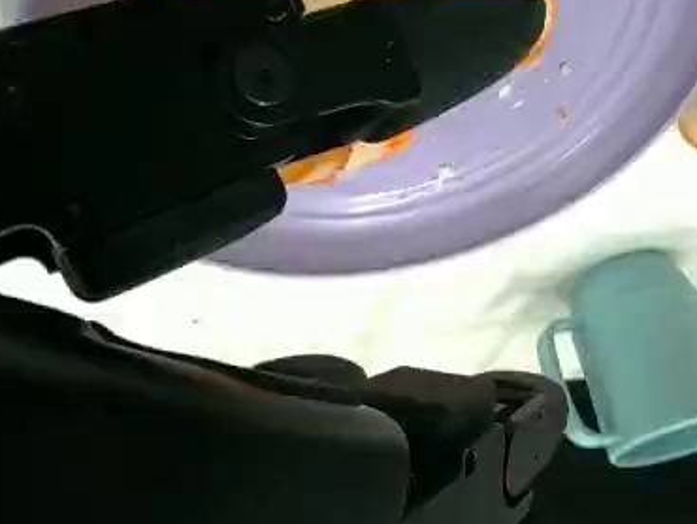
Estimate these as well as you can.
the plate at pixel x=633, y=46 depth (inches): 9.1
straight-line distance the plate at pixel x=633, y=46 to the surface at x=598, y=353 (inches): 7.2
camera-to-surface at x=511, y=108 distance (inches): 10.0
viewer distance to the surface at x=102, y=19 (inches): 3.0
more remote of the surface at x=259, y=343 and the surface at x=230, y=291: surface at x=259, y=343
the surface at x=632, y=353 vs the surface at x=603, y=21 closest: surface at x=603, y=21
